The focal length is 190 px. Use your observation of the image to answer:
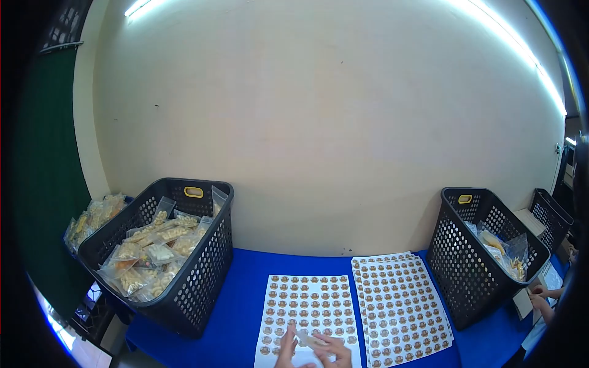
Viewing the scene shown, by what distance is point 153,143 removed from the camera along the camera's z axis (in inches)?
24.95

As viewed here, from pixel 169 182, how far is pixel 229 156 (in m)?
0.315

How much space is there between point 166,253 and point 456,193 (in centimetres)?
110.1

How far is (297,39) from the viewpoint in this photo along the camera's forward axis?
1.495 feet

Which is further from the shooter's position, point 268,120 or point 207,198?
point 207,198

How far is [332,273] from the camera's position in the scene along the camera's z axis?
0.691 m

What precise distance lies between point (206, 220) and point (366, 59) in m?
0.773

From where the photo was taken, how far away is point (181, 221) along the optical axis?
0.636 meters

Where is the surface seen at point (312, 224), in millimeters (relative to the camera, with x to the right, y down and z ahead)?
(52, 184, 729)

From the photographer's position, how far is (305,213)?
721 millimetres

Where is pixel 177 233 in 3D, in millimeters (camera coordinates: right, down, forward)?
(-433, 196, 547)

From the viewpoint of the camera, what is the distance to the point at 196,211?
703mm

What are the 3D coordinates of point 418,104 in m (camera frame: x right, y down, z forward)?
(0.488, -0.300, 0.617)

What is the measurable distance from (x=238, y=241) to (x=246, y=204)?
19.9 centimetres

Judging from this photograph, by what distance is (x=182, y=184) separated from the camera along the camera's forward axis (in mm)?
673

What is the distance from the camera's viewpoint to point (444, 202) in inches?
21.57

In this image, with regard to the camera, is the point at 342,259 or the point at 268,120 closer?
the point at 268,120

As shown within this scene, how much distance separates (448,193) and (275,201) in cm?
71.9

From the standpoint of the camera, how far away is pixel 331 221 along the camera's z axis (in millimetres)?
725

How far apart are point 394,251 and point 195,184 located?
3.038 ft
